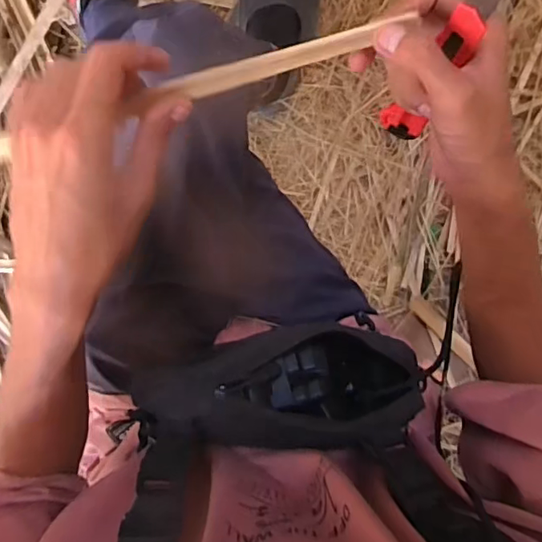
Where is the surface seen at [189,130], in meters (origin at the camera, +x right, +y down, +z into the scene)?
(-0.066, -0.114, 0.444)

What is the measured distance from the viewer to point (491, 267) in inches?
16.49

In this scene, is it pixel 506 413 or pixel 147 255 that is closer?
pixel 506 413

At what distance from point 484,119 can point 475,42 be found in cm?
4.4

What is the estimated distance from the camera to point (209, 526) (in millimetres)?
364

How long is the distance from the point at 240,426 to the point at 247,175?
9.02 inches

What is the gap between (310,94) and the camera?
940mm

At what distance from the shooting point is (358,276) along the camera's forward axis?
0.98m

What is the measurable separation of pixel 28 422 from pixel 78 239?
170 mm

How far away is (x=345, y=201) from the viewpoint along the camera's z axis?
959mm

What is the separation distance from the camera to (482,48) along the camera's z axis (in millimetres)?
323

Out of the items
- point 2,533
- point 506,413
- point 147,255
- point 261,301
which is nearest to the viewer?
point 2,533

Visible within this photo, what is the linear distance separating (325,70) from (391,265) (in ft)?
1.16

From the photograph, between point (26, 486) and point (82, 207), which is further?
point (26, 486)

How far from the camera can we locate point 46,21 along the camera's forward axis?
80.9 cm

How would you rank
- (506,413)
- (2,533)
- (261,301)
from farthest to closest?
1. (261,301)
2. (506,413)
3. (2,533)

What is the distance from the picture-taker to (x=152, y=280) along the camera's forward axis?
0.50 m

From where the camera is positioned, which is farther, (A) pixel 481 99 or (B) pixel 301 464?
(B) pixel 301 464

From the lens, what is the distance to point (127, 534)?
331 millimetres

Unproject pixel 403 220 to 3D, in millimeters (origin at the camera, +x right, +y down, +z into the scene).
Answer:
(229, -87, 946)

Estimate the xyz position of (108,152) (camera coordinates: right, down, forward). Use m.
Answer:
(-0.087, -0.063, 0.292)

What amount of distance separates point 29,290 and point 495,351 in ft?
1.24

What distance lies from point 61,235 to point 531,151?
914 millimetres
